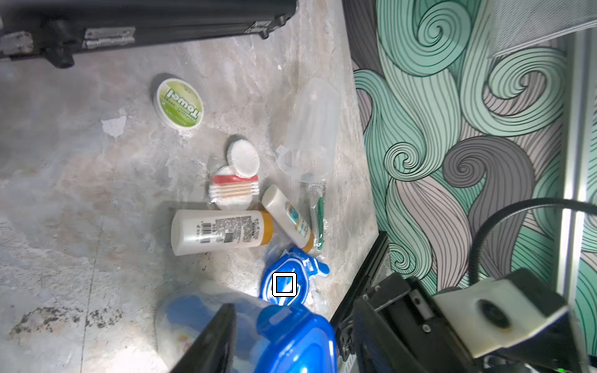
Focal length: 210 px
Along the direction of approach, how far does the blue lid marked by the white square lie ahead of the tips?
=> 158mm
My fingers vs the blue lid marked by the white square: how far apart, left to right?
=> 15mm to the left
